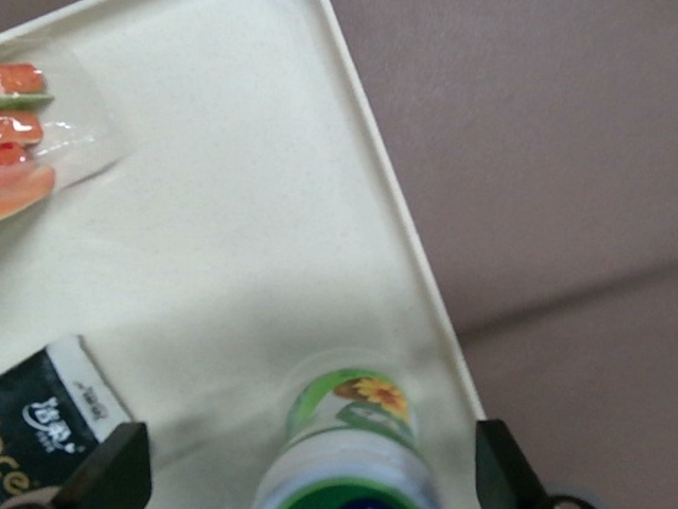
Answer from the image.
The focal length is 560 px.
The spot at 62,64 is less than 19 inches from camera, true?
Yes

Where in the image do you see the cream tray, and how far from the camera (in inches)?
245,176, 8.5 inches

